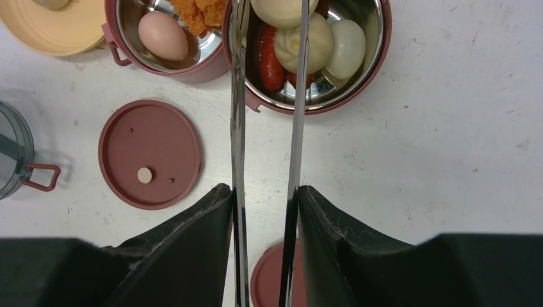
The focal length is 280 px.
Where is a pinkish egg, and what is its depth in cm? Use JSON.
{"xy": [162, 36], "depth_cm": 30.9}
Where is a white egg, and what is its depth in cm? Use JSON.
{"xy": [349, 36], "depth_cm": 27.1}
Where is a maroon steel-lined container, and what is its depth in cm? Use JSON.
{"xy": [204, 67], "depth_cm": 29.3}
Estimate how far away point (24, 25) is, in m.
0.369
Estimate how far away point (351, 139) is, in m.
0.332
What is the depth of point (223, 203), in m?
0.113
